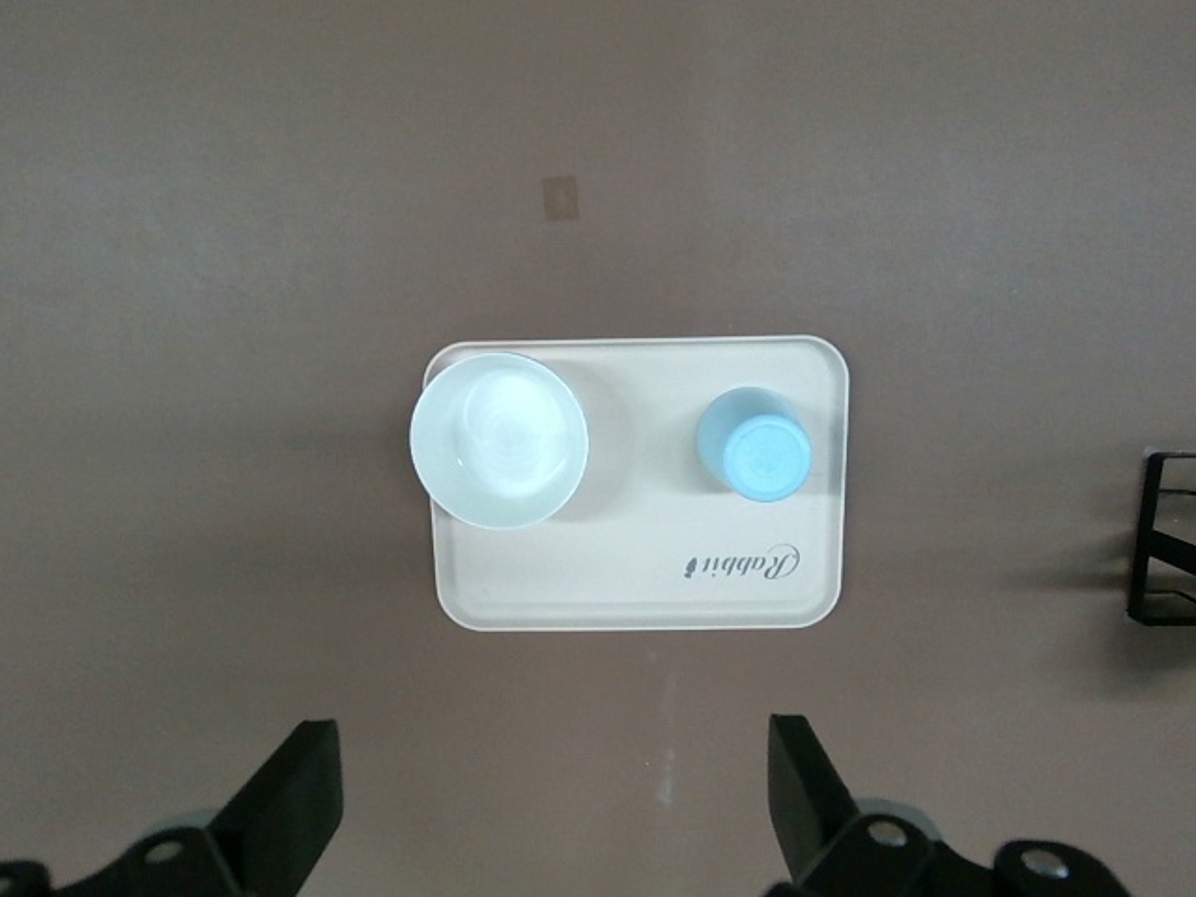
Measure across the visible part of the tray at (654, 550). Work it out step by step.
True span: about 22.0 cm
Opposite edges: (635, 341), (641, 629)
Span in the image = sqrt((641 - 635)^2 + (629 - 341)^2) = 288 px
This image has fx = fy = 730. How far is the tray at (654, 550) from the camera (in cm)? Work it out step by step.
Depth = focal length * true span / span in the image = 730 * 22.0 / 288 = 55.8 cm
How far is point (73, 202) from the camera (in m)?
0.516
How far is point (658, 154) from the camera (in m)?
0.498
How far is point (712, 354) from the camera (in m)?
0.522
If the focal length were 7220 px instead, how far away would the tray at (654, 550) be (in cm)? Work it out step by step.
Depth = focal length * true span / span in the image = 7220 * 22.0 / 288 = 551.5 cm
